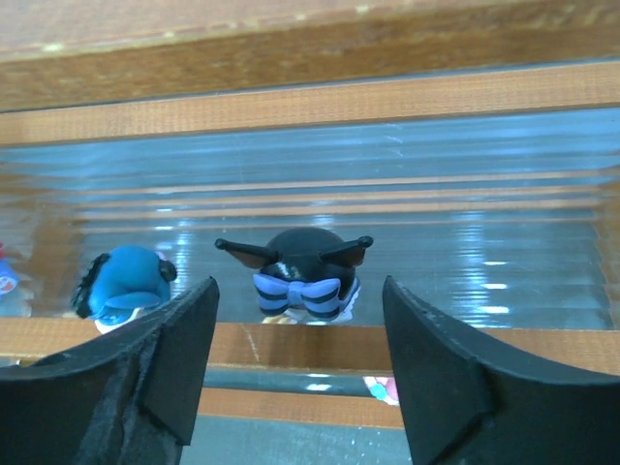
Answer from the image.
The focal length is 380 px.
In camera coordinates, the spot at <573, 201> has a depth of 12.1 in.
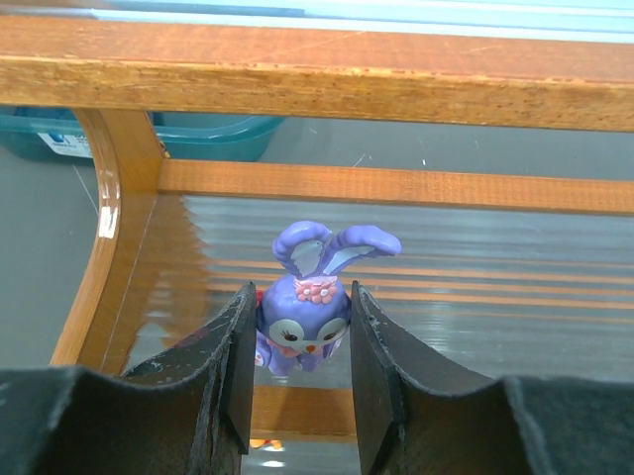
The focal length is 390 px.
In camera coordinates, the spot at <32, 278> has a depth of 14.1 in.
